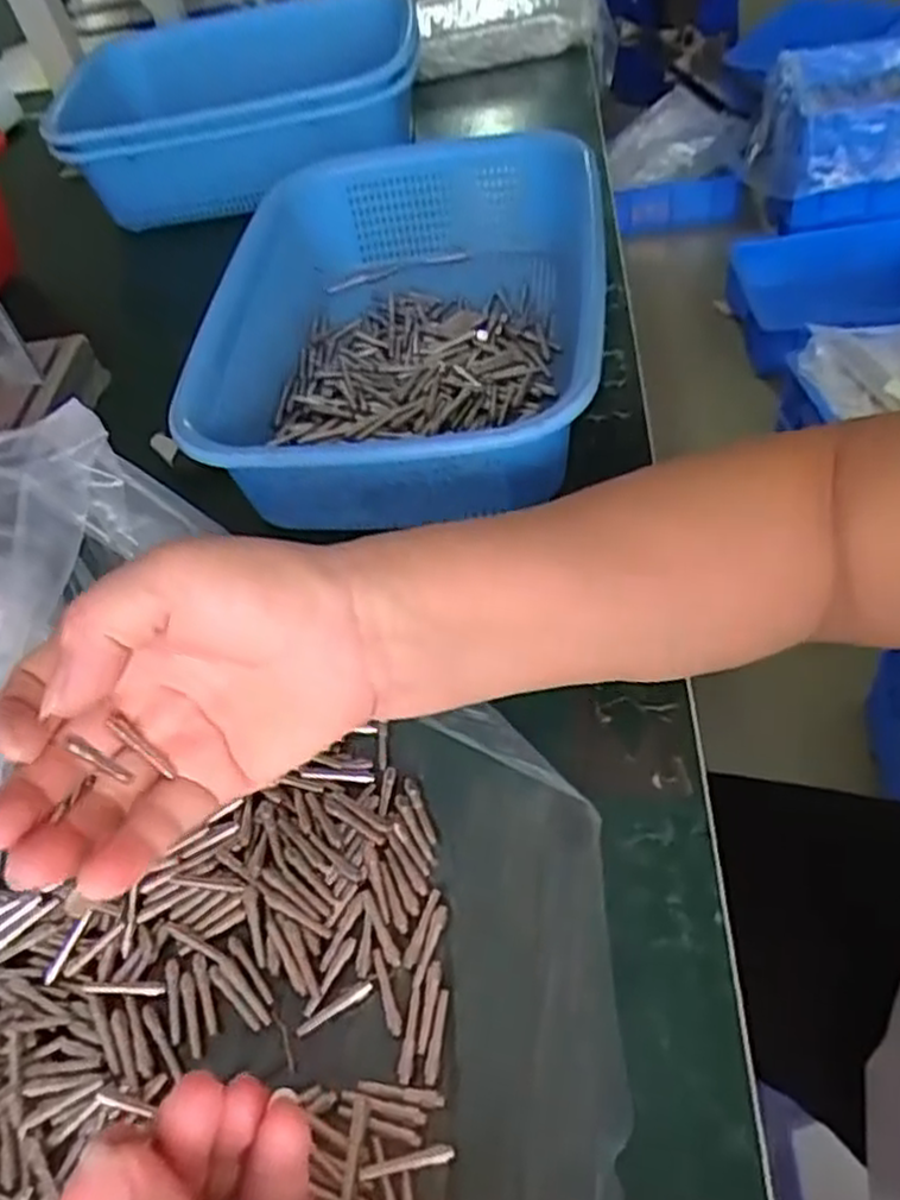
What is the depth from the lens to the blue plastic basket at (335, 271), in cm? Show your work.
Opposite edges: (179, 376), (601, 374)
Real size parallel to the image plane ≈ 24.1 cm
Apparent size = √((601 - 179)² + (376 - 374)²) = 422 px
Focal length ≈ 870 px
Depth = focal length · real size / apparent size = 870 · 24.1 / 422 = 49.7 cm
